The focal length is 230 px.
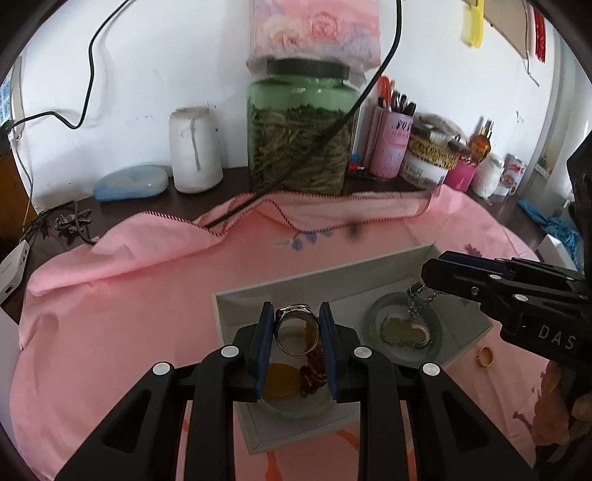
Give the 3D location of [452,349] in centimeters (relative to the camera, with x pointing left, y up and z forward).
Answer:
(-13.2, -8.3, 14.8)

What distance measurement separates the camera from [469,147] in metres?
0.389

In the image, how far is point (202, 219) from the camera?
208mm

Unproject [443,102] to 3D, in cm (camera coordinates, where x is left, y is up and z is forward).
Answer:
(-29.3, 29.8, 31.0)

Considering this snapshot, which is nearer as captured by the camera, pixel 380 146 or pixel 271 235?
pixel 271 235

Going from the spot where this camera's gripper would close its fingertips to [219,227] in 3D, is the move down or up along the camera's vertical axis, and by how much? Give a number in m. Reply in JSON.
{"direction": "up", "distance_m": 0.056}

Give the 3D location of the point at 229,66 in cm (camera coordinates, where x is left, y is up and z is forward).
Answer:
(9.2, 25.4, 22.6)

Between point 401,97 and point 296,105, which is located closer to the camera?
point 296,105

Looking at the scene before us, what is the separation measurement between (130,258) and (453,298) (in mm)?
287

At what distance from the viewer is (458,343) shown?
150mm

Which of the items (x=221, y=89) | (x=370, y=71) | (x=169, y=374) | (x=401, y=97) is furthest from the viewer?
(x=401, y=97)

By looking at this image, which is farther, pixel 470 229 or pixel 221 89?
pixel 470 229

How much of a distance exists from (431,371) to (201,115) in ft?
1.032

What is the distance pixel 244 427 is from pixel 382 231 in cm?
23.5

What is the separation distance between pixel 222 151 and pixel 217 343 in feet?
0.944

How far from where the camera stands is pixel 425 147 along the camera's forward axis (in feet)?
0.972

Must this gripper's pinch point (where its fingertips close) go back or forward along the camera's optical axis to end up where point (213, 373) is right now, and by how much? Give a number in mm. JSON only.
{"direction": "back", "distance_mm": 67}

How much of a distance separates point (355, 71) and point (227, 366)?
0.258m

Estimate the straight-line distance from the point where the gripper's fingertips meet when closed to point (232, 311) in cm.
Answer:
4.5

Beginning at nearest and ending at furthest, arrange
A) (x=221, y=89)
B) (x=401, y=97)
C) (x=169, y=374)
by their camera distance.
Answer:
1. (x=169, y=374)
2. (x=221, y=89)
3. (x=401, y=97)

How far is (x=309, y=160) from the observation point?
219 millimetres

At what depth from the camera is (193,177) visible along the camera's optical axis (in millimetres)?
270

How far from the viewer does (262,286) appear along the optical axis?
137mm

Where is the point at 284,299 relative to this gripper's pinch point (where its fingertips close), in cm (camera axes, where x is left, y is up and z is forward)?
(0.8, 0.2, 2.5)

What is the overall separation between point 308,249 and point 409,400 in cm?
17.6

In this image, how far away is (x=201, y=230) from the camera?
0.186 m

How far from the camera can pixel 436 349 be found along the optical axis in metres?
0.148
